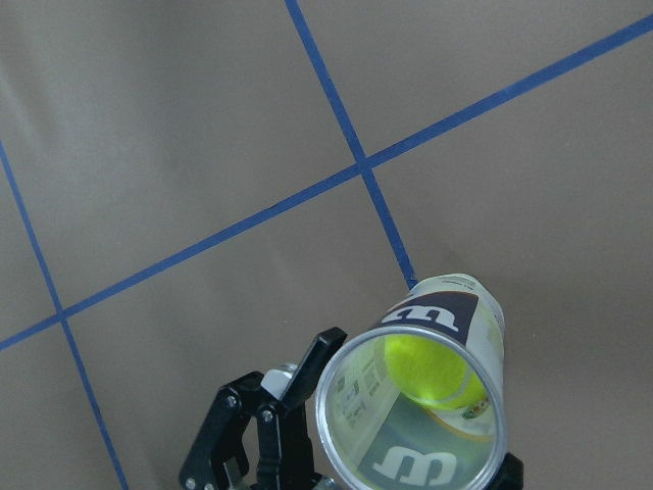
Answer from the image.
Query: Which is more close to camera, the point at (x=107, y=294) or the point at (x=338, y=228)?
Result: It's the point at (x=338, y=228).
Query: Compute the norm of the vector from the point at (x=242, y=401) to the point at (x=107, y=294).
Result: Best guess: 13.1 in.
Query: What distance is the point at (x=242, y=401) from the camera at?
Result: Looks like 9.8 in.
